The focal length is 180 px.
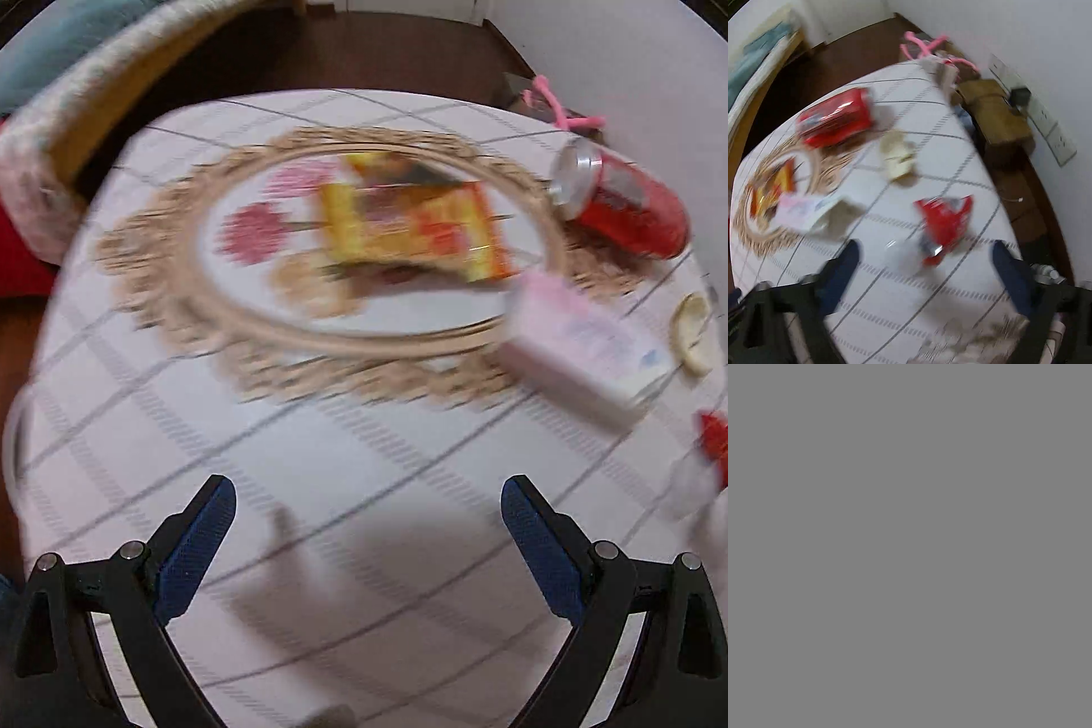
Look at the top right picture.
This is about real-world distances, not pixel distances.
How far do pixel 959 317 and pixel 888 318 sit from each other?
0.074m

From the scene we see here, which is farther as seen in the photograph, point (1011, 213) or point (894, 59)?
point (894, 59)

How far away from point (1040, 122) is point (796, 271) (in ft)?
2.049

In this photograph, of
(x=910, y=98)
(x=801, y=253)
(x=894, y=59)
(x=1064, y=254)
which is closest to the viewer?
(x=801, y=253)

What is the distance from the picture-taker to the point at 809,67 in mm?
1435

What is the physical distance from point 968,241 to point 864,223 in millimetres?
112

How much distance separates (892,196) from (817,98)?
1.256 meters

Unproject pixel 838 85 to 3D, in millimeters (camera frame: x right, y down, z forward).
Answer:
(-501, -667, 1062)

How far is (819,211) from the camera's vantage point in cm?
17.2

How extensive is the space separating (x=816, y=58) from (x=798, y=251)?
2197 mm

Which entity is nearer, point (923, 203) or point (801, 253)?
point (923, 203)

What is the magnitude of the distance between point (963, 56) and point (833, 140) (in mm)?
749

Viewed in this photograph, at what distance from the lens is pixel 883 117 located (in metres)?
0.243

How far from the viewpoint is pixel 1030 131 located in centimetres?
42.6

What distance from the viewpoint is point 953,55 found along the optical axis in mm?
688

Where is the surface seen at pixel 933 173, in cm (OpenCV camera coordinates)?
(2.5, -0.9, 19.5)

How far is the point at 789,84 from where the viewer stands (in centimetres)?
140.5

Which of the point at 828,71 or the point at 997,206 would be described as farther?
the point at 828,71

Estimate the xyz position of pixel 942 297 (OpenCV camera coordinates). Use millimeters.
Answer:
(30, 111, 146)

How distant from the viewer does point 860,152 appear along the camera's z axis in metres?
0.229

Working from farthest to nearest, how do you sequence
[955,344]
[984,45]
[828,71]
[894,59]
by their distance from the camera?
1. [828,71]
2. [894,59]
3. [984,45]
4. [955,344]

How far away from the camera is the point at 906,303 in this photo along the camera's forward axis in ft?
0.496

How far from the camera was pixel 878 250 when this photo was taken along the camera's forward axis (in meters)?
0.178
